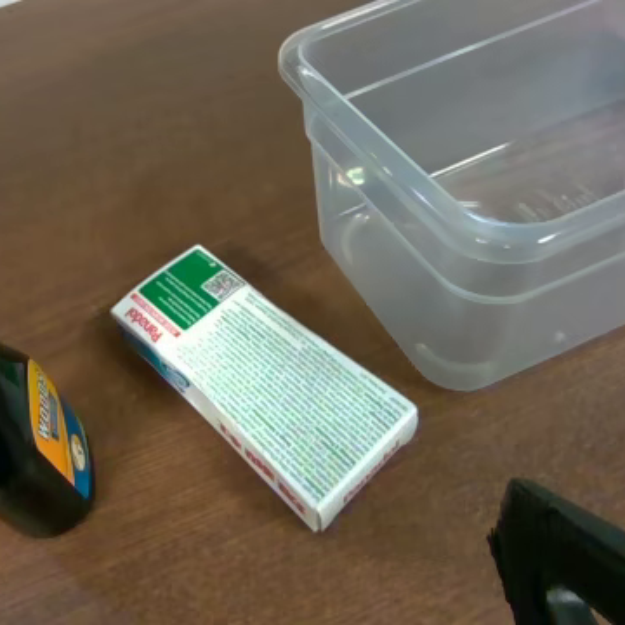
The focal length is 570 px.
> sideways offset the container at (549, 167) vs gripper
Measure in centimetres.
16.6 centimetres right
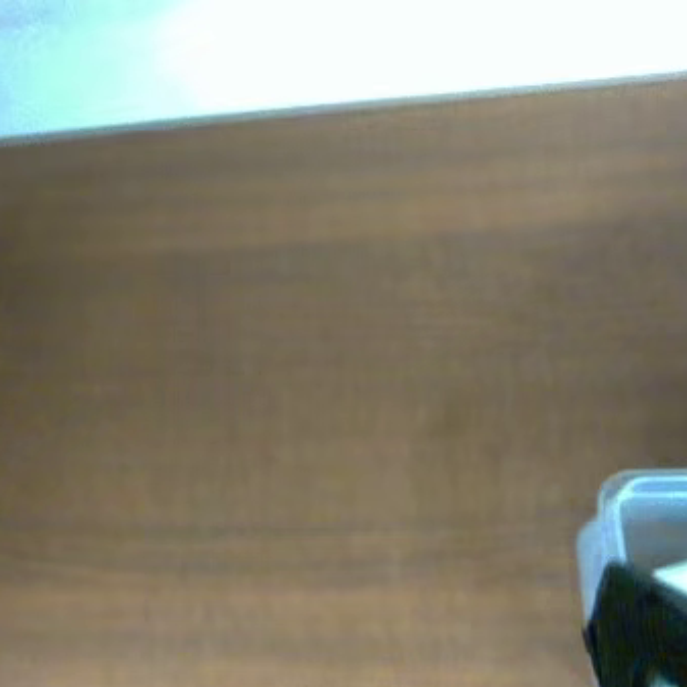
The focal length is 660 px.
> sideways offset the container at (675, 516) vs gripper
Measure in centimetres.
25.9 centimetres right
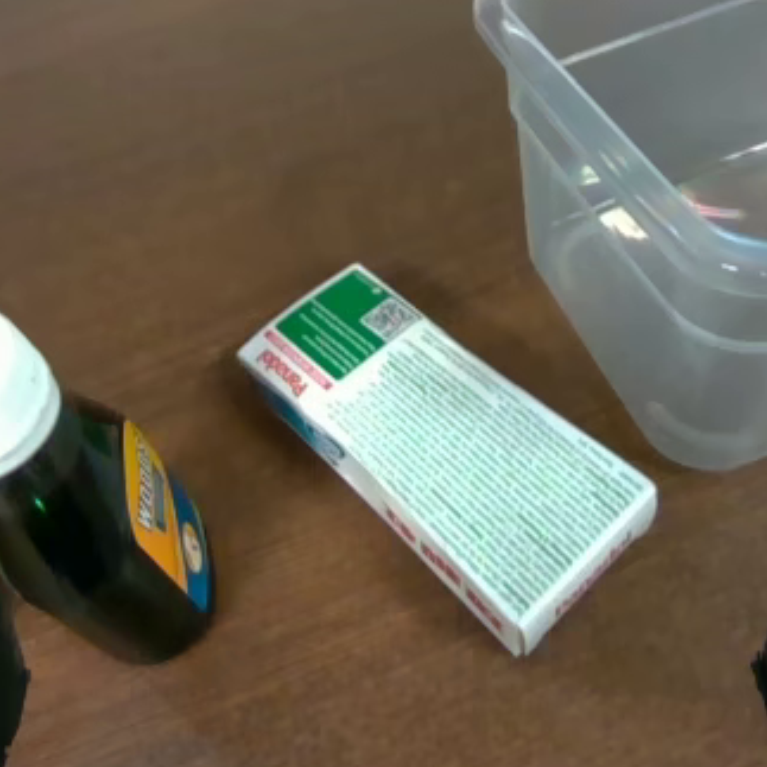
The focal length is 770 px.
> sideways offset the box at (509, 499) vs gripper
Measure in centimetres.
2.8 centimetres right
